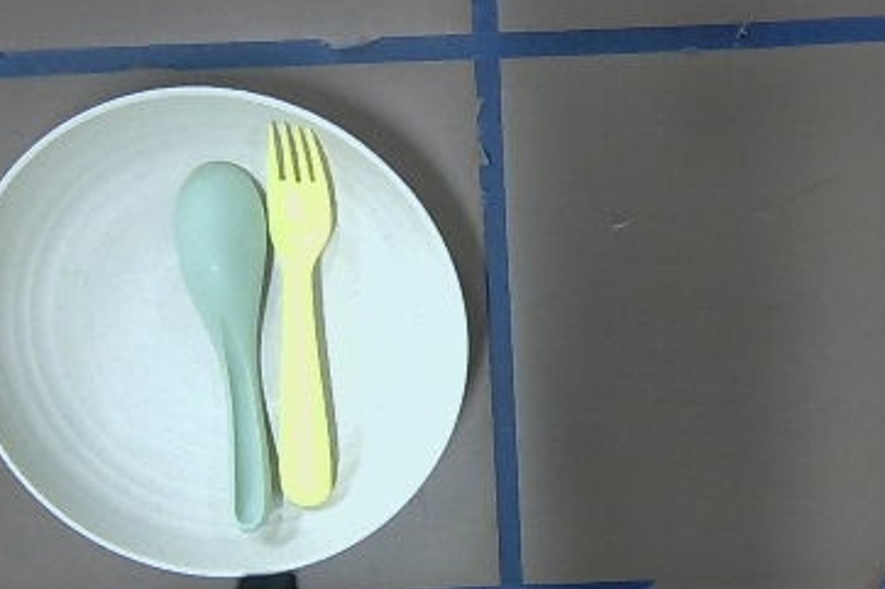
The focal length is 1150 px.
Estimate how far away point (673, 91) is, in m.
0.45
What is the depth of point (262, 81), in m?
0.45
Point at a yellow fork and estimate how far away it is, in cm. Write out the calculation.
Pixel: (304, 326)
Endpoints: (301, 125), (301, 507)
Span in pixels = 507 - 125 = 382 px
Real span: about 15.7 cm
Depth = focal length * real span / span in pixels = 1150 * 15.7 / 382 = 47.3 cm
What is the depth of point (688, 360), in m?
0.48
